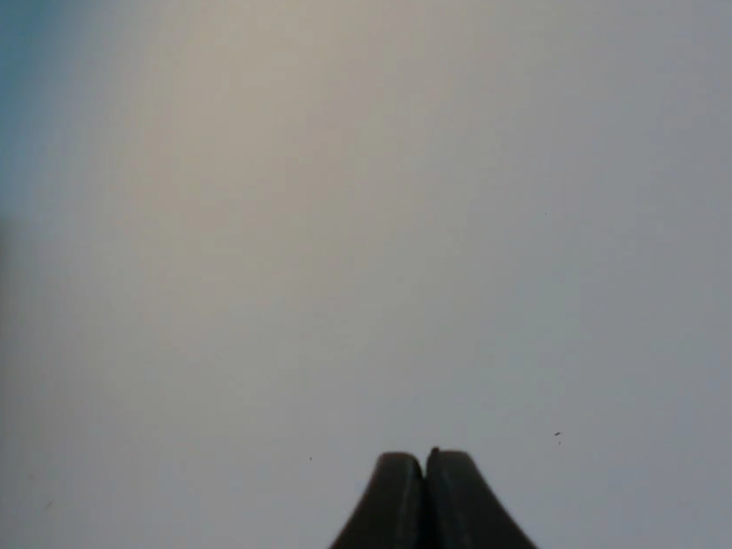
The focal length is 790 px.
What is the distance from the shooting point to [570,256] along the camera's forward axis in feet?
0.827

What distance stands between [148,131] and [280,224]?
0.085 m

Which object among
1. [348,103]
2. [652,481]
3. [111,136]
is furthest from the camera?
[111,136]

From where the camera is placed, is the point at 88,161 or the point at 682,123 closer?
the point at 682,123

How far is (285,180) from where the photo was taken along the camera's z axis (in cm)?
31.1

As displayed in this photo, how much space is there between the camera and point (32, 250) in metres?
0.378

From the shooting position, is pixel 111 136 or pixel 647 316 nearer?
pixel 647 316

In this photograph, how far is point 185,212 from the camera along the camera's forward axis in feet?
1.097

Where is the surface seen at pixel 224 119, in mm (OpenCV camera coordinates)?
(-57, -63, 331)

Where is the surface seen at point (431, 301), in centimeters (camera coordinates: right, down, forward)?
(2.3, 0.9, 27.3)

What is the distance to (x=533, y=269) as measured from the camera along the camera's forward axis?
0.257 meters

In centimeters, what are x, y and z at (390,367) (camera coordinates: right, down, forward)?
(0.9, 3.2, 27.7)

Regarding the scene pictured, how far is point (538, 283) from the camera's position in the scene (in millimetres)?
256

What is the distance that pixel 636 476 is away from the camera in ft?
0.765

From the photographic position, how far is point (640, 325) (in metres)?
0.239

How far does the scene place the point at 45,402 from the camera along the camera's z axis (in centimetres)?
36.1

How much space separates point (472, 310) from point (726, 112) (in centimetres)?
9.8

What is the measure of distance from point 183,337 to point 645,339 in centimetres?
18.1

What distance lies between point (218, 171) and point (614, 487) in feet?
0.639

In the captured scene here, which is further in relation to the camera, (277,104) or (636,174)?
(277,104)

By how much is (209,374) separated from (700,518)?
0.186m

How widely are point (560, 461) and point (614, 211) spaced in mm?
80

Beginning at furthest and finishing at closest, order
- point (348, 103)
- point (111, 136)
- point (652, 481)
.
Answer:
point (111, 136)
point (348, 103)
point (652, 481)
